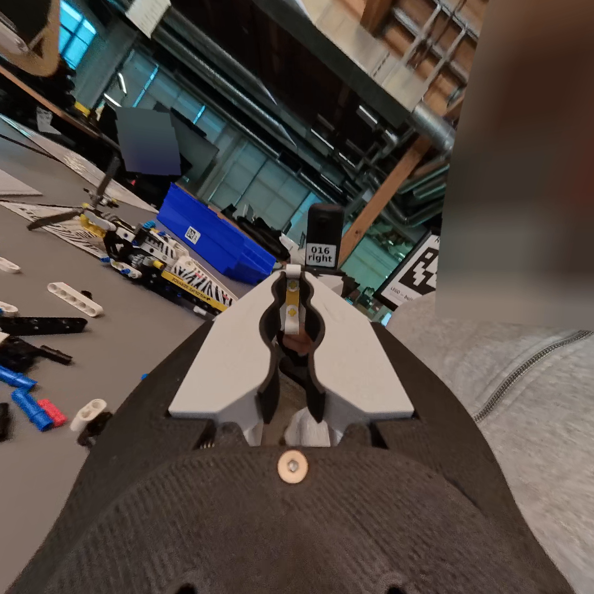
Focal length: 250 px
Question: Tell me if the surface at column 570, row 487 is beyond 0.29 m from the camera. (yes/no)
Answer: no

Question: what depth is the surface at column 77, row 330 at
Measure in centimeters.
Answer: 17.1

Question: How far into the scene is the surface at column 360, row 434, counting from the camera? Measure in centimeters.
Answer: 5.9

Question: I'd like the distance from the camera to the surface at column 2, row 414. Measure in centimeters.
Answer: 10.4

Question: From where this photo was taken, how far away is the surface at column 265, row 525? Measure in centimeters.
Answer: 4.3

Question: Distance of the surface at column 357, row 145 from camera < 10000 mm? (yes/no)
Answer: yes

